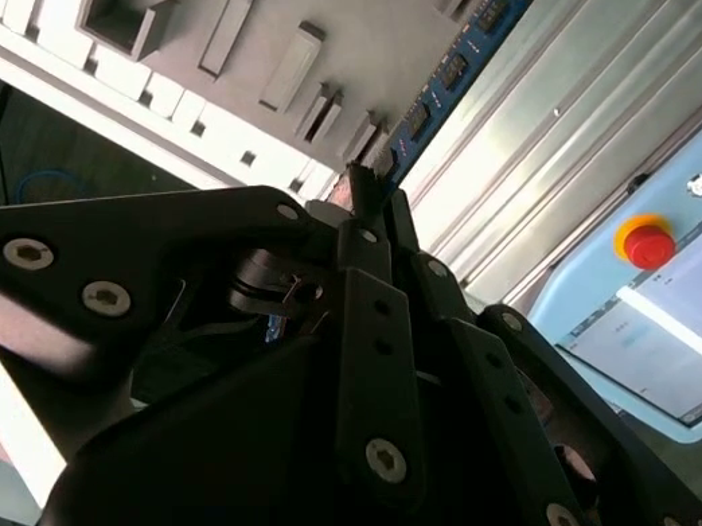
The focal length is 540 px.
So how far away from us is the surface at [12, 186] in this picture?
Close to 1.276 metres.
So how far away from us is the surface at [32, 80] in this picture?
Close to 0.343 metres.
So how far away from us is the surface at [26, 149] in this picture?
Close to 1.219 metres.
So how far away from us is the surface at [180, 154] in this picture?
Close to 0.377 metres.
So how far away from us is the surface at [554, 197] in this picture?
Close to 0.390 metres.
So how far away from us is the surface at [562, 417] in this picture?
Close to 0.111 metres.
